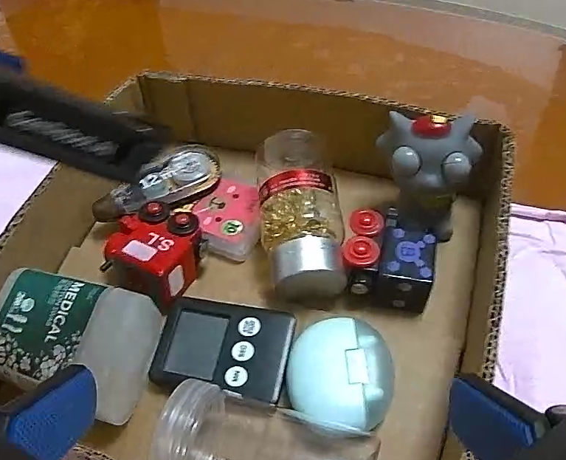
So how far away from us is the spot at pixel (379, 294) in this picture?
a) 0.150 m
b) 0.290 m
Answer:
b
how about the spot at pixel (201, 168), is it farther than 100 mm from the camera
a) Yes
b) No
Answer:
a
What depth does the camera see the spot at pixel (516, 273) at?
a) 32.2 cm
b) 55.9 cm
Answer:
a
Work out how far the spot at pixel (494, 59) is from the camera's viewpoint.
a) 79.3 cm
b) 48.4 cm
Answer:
b
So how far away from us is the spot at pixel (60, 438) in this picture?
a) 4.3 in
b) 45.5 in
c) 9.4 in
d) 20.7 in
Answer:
a
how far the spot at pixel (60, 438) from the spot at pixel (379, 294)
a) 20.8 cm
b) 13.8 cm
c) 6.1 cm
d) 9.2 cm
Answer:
a
